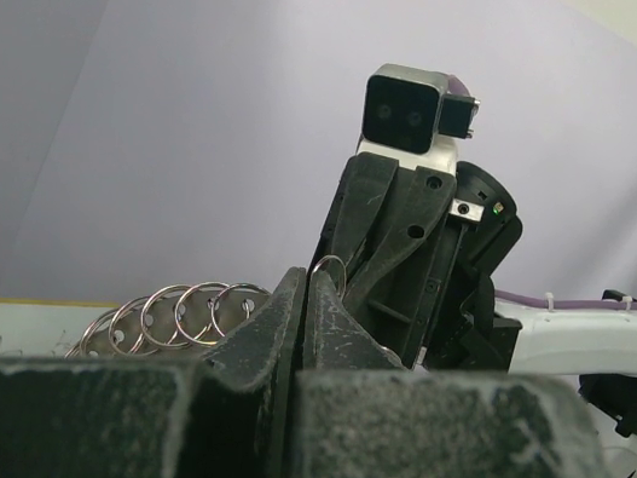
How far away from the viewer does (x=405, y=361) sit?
22.3 centimetres

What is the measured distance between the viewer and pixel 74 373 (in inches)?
1.39

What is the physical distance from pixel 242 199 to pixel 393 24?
35.4cm

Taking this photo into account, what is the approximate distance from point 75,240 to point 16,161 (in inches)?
5.60

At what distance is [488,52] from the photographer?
0.721 metres

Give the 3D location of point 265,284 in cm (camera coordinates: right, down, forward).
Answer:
(-8.5, 7.3, 76.4)

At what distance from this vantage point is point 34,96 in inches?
26.03

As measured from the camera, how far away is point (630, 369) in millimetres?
414

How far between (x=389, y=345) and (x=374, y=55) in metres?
0.593

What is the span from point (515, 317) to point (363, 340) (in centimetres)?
31.9

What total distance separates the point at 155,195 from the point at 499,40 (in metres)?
0.590

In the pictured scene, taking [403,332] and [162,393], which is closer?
[162,393]

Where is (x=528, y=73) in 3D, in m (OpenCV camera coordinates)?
(0.334, -0.263, 0.731)

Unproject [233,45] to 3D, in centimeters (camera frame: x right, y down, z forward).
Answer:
(-12.7, -29.1, 70.5)

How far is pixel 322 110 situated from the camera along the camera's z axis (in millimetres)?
723

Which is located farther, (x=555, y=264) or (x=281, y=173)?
(x=555, y=264)

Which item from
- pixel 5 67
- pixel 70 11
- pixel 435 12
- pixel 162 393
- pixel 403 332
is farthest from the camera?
pixel 435 12

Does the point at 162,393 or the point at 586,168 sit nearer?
the point at 162,393

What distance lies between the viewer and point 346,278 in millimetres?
204

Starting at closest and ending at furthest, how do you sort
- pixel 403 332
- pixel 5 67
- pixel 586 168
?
pixel 403 332
pixel 5 67
pixel 586 168

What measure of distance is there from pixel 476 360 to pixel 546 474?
1.098ft

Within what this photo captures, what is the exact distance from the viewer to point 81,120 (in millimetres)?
723

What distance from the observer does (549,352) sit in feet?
1.241
